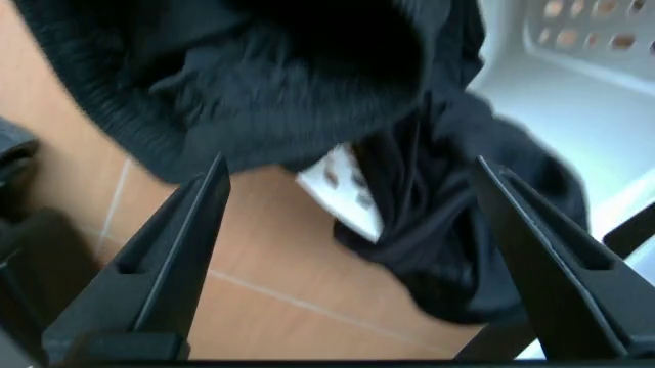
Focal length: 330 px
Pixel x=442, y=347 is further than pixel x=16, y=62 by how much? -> 12.6 inches.
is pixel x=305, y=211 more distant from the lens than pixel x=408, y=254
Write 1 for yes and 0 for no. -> 1
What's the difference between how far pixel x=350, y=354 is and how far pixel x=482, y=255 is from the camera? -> 20.3 inches.
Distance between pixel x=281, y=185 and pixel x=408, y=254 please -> 13.5 inches.
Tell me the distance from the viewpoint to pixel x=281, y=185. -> 21.0 inches.
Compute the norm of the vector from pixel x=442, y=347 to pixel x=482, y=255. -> 25.3 inches.
